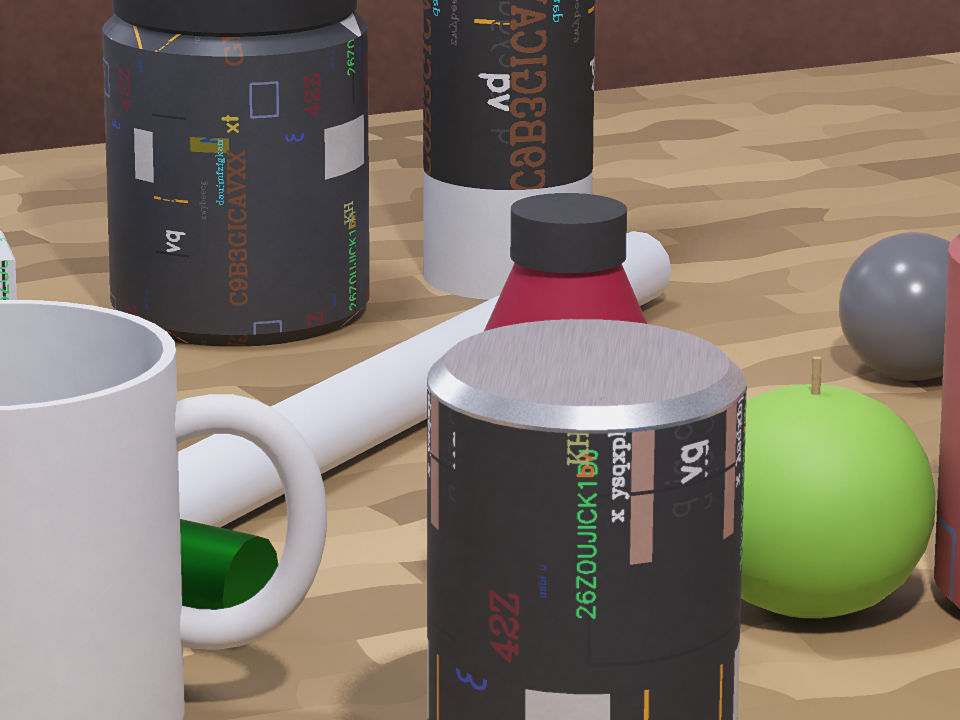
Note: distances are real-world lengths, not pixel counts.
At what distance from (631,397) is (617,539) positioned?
0.105 ft

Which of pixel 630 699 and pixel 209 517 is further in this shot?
pixel 209 517

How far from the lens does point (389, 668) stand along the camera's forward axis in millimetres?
938

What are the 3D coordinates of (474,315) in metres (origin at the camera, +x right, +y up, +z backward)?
(-0.002, 0.014, -1.150)

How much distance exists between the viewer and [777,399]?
3.152ft

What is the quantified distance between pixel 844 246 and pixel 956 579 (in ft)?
1.211

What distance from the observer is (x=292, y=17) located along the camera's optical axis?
117.1 cm

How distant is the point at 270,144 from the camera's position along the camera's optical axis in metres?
1.176

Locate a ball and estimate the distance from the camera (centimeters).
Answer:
[898,306], 114.2 centimeters

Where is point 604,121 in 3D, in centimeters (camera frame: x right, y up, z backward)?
(5.2, 10.0, -150.0)

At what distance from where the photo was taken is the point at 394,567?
3.305 ft

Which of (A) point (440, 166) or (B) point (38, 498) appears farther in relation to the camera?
(A) point (440, 166)

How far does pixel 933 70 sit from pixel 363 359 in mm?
485

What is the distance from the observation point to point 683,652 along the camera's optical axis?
2.687 ft

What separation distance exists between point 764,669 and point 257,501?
17.5 cm

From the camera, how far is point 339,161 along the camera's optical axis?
3.919ft

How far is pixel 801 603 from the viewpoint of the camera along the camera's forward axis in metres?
0.952

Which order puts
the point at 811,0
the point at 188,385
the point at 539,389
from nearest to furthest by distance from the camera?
the point at 539,389 < the point at 188,385 < the point at 811,0
